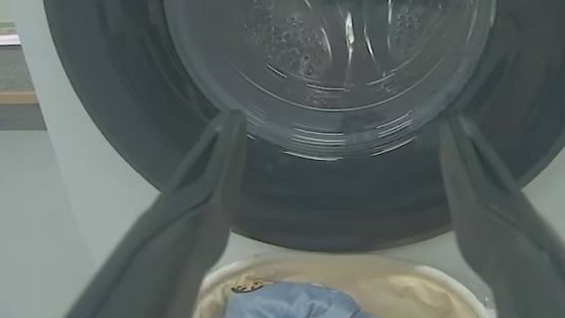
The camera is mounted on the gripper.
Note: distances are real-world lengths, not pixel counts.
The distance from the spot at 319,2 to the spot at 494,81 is 18 centimeters.
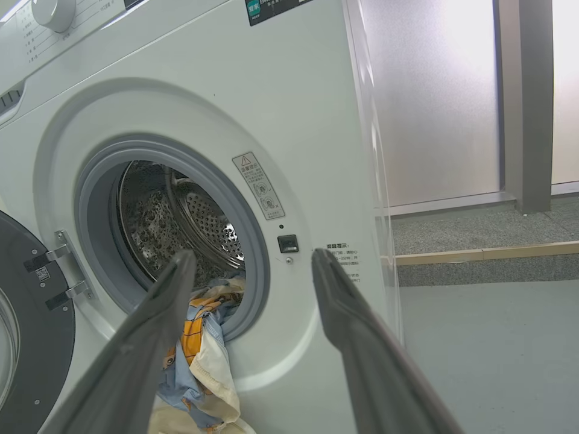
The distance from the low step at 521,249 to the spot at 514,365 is 32 centimeters.
